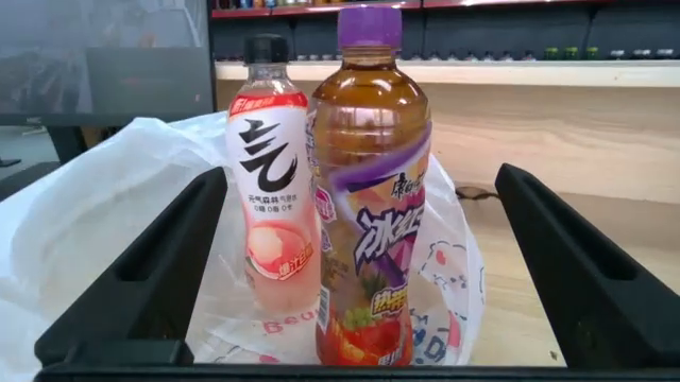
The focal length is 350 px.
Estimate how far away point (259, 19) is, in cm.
187.6
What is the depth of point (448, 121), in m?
0.501
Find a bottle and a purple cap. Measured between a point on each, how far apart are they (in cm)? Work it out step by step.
Bottle: pixel (369, 127), depth ≈ 15.7 cm
Purple cap: pixel (369, 24), depth ≈ 15.6 cm
Offset in the image plane ≈ 4.6 cm
Depth offset = 15.7 - 15.6 = 0.1 cm
Distance = √(offset in the image plane² + depth offset²) = √(4.6² + 0.1²) = 4.6 cm
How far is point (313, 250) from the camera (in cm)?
28.1
